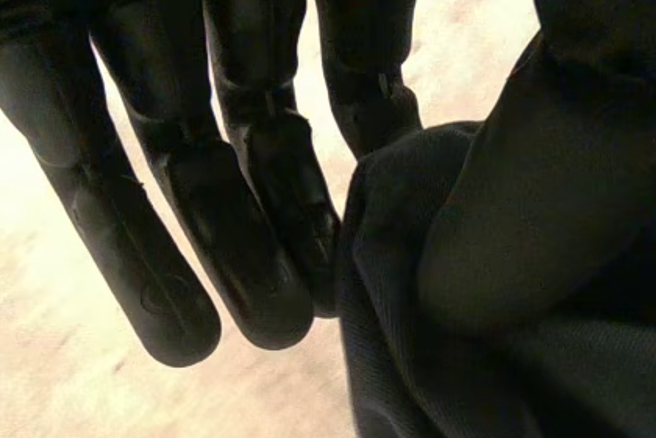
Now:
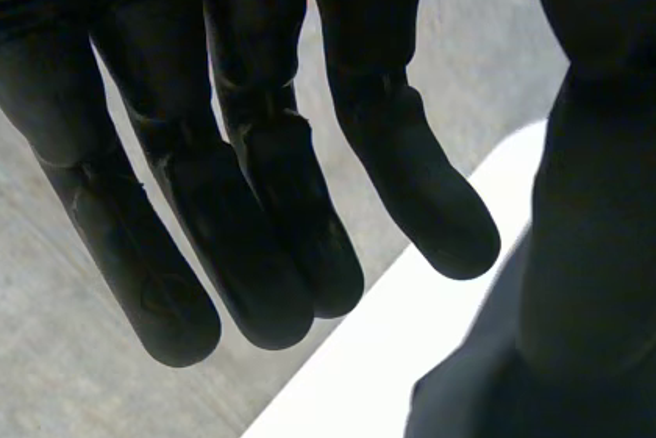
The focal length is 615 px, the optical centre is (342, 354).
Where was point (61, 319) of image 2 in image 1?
out of view
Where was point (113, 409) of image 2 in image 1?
out of view
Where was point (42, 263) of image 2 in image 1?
out of view
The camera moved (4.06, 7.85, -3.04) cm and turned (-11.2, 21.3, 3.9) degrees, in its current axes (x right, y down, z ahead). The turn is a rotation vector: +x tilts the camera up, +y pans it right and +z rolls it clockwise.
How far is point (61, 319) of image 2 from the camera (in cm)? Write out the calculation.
Match in image 1: out of view, so can't triangulate
Depth by eye ≈ 65.0 cm
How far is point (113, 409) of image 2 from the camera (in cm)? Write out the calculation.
Match in image 1: out of view, so can't triangulate
Depth by eye ≈ 68.2 cm
